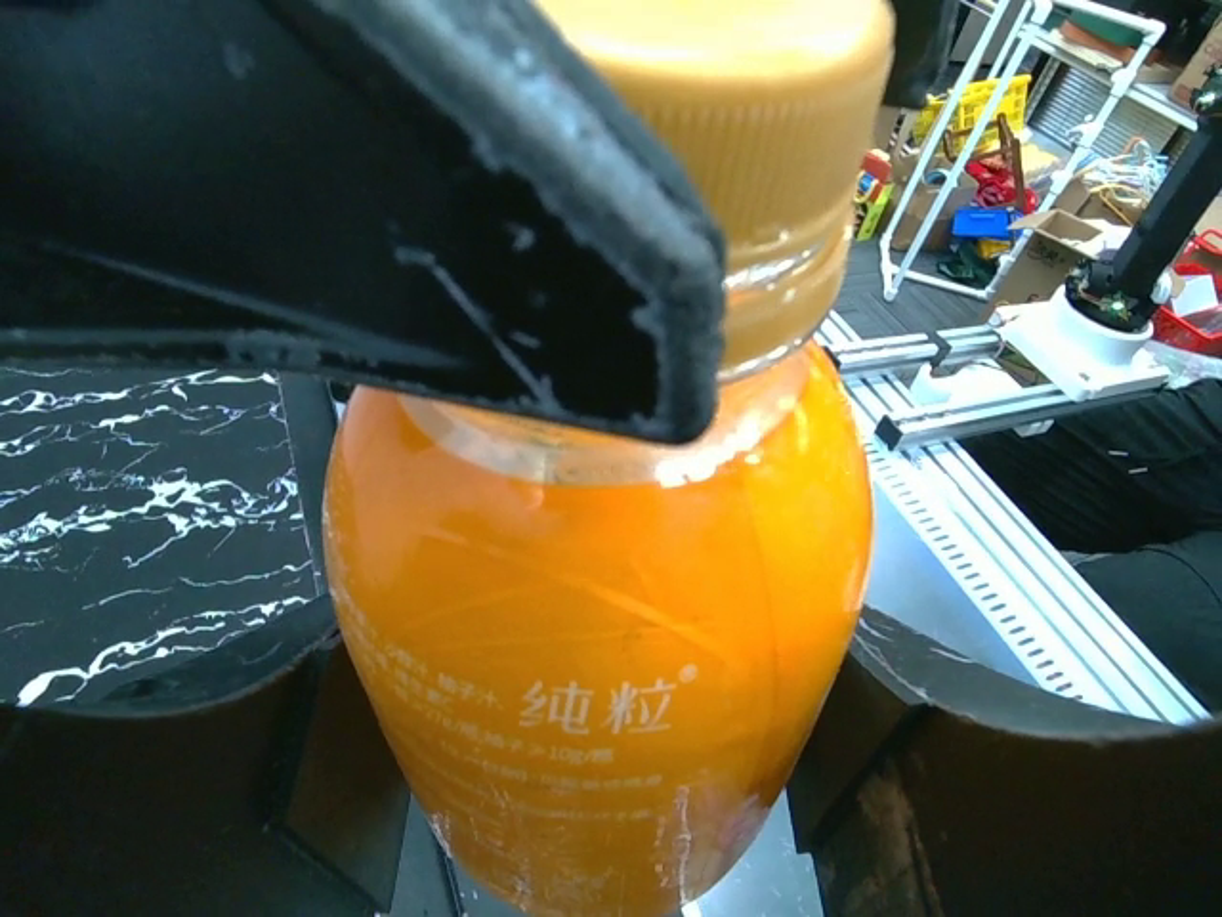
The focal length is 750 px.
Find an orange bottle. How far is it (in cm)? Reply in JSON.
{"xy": [596, 625], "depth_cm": 6.6}
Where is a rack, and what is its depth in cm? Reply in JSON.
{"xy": [1028, 33], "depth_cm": 235.7}
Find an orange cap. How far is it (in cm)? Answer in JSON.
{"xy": [760, 90], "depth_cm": 4.0}
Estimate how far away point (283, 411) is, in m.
0.662
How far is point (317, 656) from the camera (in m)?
0.087
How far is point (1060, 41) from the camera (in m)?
2.731
